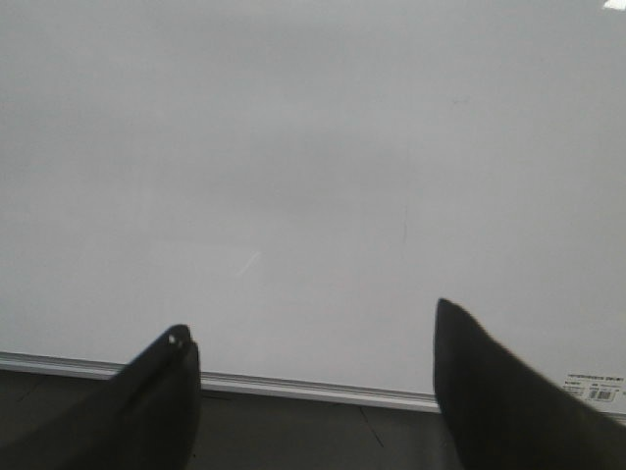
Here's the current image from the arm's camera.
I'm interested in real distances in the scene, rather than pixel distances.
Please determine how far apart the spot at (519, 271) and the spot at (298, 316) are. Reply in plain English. Around 17.2 centimetres, point to point.
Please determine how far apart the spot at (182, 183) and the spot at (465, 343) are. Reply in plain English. Around 28.1 centimetres, point to point.
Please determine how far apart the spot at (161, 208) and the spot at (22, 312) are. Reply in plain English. Around 15.6 centimetres, point to point.
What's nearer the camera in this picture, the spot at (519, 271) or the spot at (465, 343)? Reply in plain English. The spot at (465, 343) is closest.
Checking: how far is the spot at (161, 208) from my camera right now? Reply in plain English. I'd say 35.2 centimetres.
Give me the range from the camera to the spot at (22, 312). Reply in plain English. The spot at (22, 312) sits about 39.5 centimetres away.
